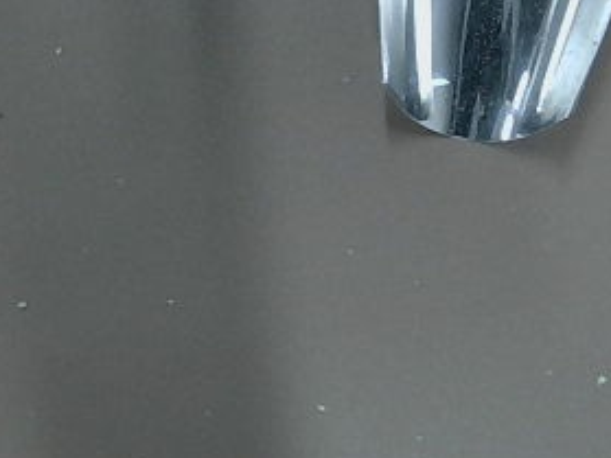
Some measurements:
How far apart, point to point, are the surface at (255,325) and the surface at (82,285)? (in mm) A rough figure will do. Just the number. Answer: 67
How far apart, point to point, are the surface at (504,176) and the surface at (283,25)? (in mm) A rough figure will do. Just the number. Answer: 101
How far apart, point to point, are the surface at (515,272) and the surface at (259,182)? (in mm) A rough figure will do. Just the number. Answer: 101
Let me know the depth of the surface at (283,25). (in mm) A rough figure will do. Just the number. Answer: 380
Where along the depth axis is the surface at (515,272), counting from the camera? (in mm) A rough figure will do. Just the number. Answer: 373
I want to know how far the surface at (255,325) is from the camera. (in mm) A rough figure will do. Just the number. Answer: 381
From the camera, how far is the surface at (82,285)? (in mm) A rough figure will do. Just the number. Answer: 385
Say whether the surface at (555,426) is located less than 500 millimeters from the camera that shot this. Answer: Yes.
